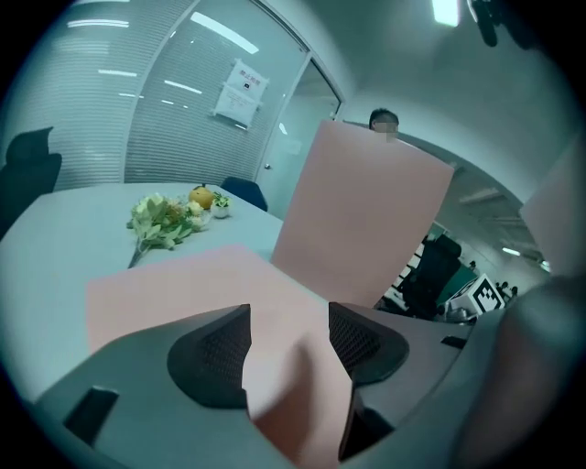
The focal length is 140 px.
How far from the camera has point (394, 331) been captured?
43 mm

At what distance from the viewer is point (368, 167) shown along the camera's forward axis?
0.189 meters

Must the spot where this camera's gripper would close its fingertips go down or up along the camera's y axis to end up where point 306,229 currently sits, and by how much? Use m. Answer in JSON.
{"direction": "up", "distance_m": 0.069}

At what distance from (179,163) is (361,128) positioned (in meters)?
1.142

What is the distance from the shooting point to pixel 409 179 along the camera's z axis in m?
0.163

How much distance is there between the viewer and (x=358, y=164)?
7.67 inches

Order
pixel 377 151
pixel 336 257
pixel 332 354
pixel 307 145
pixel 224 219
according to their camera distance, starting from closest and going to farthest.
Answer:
pixel 332 354
pixel 377 151
pixel 336 257
pixel 224 219
pixel 307 145

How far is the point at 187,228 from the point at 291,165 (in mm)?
2083

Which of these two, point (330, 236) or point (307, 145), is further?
point (307, 145)

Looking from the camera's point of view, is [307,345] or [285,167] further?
[285,167]

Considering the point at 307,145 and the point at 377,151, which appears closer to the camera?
the point at 377,151

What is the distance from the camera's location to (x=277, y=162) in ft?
6.947

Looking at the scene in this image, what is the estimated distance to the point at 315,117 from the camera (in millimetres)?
1575

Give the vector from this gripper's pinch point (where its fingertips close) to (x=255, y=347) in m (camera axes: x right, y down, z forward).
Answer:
(-0.042, 0.051, -0.002)

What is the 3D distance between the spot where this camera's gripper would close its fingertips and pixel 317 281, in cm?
17.5

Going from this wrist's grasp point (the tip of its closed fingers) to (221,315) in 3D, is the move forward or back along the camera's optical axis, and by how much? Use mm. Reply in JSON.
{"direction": "back", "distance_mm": 43}

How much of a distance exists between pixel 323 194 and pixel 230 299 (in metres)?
0.213

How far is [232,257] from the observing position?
20.7cm

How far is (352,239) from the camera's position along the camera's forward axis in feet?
0.735

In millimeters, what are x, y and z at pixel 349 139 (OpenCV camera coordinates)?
(95, -162, 192)

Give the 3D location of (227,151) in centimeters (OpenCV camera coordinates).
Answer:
(-53.1, -71.3, 98.2)

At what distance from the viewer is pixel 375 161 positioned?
18.1 cm

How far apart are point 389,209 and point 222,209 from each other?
0.448m

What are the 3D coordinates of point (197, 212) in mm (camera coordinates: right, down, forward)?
(-243, -63, 314)

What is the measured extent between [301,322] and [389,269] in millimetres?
168

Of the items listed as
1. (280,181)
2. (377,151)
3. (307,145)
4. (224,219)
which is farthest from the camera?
(280,181)

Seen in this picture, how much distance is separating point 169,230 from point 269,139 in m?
1.319
